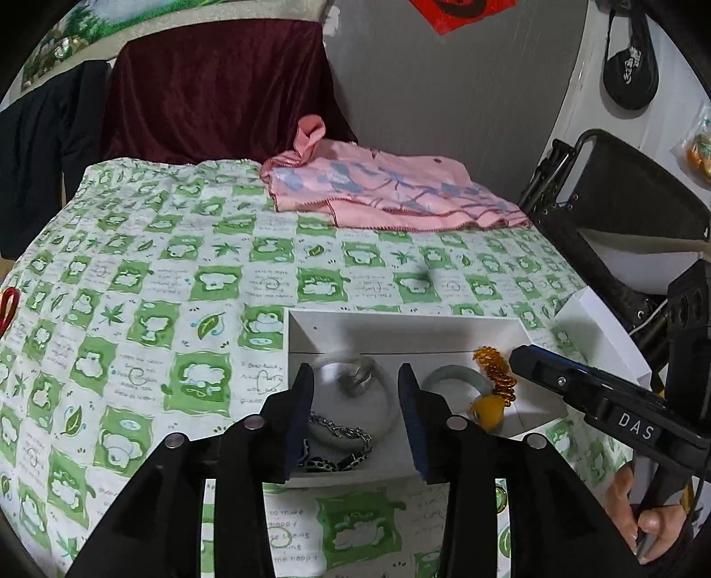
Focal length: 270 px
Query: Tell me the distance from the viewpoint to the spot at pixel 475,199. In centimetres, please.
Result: Roughly 46.0 cm.
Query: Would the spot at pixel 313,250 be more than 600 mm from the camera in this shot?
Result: No.
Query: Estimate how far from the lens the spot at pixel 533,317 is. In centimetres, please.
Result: Roughly 28.3 cm.
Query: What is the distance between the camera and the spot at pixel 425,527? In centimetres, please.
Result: Roughly 11.5 cm.
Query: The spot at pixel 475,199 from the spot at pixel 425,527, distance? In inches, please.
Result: Roughly 20.1 in.
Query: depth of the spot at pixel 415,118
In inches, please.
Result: Roughly 23.3 in.
